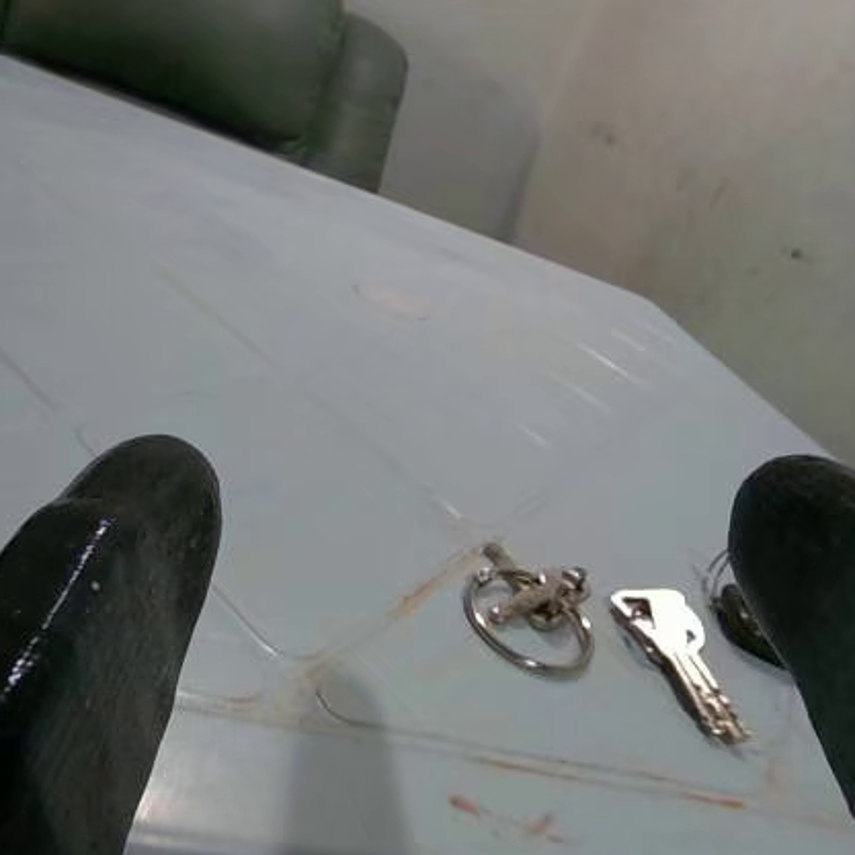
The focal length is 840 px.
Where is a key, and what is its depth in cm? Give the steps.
Pixel: (667, 630)
Endpoints: (635, 591), (747, 732)
Size in the image = sqrt((747 - 635)^2 + (732 - 591)^2) = 180 px
Real size: about 5.7 cm
Distance from the camera = focal length * real size / size in the image = 840 * 5.7 / 180 = 26.6 cm
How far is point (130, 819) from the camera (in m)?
0.078
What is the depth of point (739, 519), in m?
0.102
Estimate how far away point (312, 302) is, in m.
0.471
